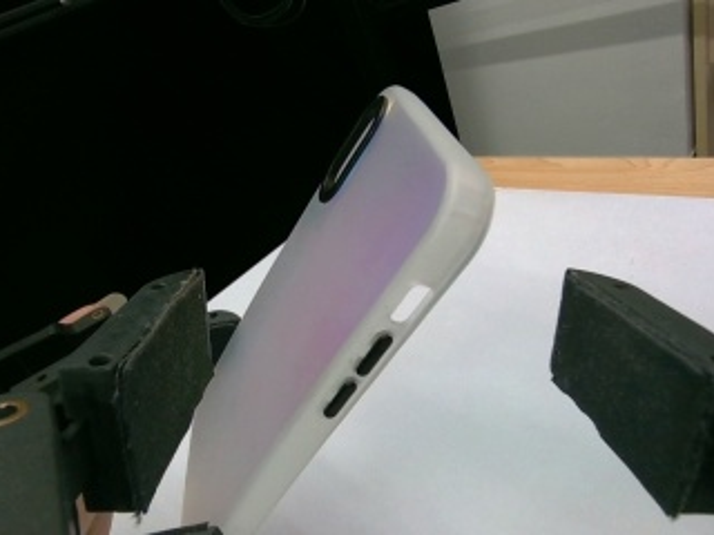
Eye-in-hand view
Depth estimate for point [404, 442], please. roughly 28.2 centimeters
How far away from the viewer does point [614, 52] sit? roughly 128.5 centimeters
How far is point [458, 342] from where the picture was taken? roughly 33.3 centimeters
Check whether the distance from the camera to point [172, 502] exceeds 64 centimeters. no
